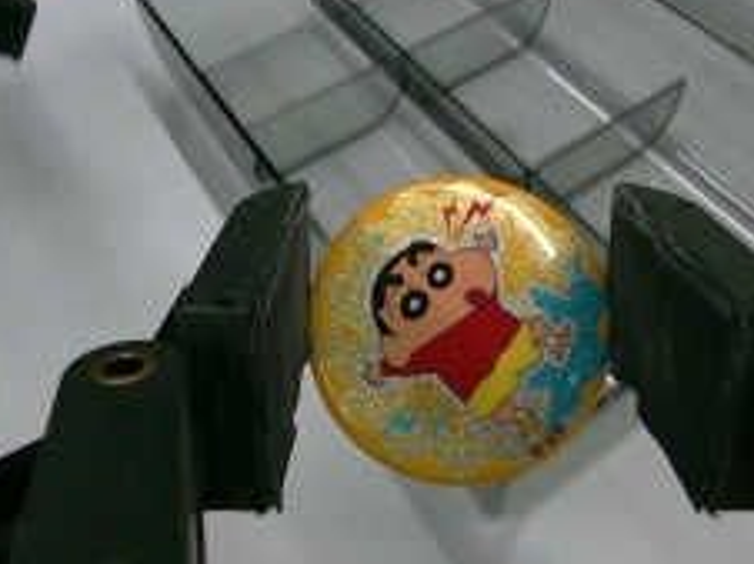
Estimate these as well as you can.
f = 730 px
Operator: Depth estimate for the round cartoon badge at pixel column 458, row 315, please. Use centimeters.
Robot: 8.7 centimeters
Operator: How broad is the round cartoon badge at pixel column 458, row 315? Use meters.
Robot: 0.036 meters
